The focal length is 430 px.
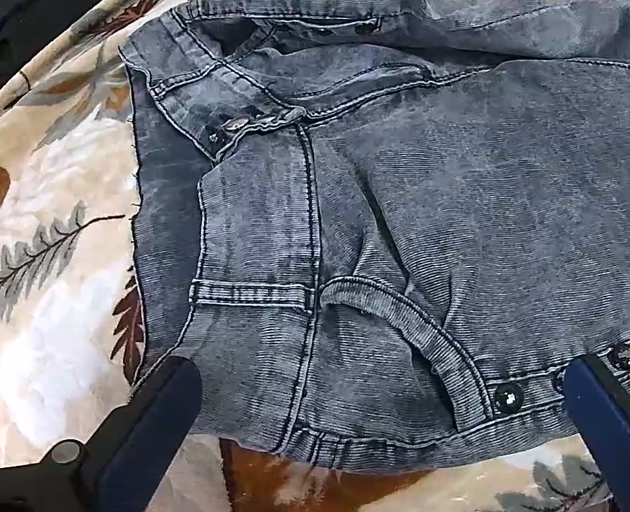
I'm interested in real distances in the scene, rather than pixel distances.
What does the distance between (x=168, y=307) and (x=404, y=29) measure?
22.7 cm

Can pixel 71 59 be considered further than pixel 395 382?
Yes

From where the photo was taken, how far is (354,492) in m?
0.178

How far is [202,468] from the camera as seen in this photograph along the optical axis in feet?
0.614

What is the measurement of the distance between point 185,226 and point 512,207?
6.88 inches

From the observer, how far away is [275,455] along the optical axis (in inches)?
7.28

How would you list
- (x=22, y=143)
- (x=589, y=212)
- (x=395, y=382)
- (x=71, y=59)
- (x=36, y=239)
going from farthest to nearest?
1. (x=71, y=59)
2. (x=22, y=143)
3. (x=36, y=239)
4. (x=589, y=212)
5. (x=395, y=382)

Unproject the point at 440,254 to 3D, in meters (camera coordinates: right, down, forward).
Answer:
(0.057, -0.001, 0.192)

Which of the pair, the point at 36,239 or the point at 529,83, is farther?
the point at 36,239

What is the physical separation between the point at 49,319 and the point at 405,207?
9.04 inches

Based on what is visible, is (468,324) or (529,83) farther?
(529,83)

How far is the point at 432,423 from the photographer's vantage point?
0.539 feet

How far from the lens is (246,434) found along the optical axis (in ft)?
0.537

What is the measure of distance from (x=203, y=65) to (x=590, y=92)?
0.936 feet

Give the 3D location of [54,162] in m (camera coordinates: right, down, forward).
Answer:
(-0.224, -0.074, 0.310)

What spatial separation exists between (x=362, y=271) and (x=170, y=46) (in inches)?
10.32

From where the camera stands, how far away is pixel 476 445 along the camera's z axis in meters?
0.161

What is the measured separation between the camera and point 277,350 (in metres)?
0.184

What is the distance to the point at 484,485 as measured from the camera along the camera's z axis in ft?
0.562

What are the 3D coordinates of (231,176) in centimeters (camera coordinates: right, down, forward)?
(-4.7, -4.3, 23.1)

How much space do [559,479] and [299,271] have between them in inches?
6.50

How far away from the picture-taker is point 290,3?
259 millimetres

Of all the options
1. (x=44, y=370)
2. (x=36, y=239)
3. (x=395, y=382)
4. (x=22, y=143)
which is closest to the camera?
(x=395, y=382)
